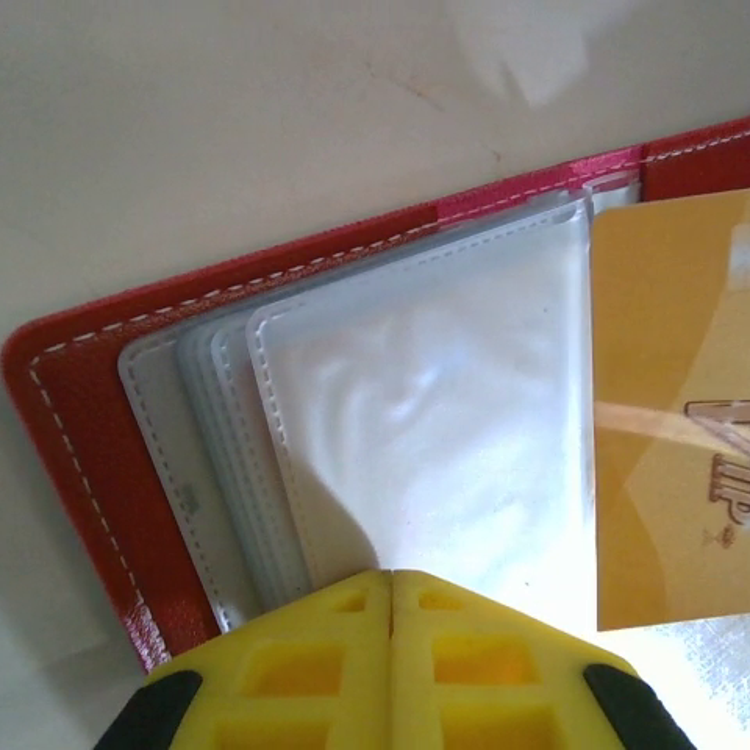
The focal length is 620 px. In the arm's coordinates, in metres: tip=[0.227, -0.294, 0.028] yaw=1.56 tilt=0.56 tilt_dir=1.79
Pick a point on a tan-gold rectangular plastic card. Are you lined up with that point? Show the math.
Tan-gold rectangular plastic card: at (725, 453)
Where the gripper would land: (352, 559)
Gap right in the image ≈ 0.063 m
Gap up in the image ≈ 0.014 m
Image right, in the arm's axes = (cos(yaw), sin(yaw)) = (cos(1.56), sin(1.56)) = (0.011, 1.000)
Image up, in the arm's axes = (-sin(yaw), cos(yaw)) = (-1.000, 0.011)
Move = gap right × image right + gap up × image up = 0.063 × (0.011, 1.000) + 0.014 × (-1.000, 0.011) = (-0.013, 0.063) m
Goal = tip + move = (0.227, -0.294) + (-0.013, 0.063) = (0.214, -0.231) m
Length of the move = √((-0.013)² + 0.063²) = 0.064 m
Lined up (within 0.02 m)? 0.064 ≥ 0.02, so no
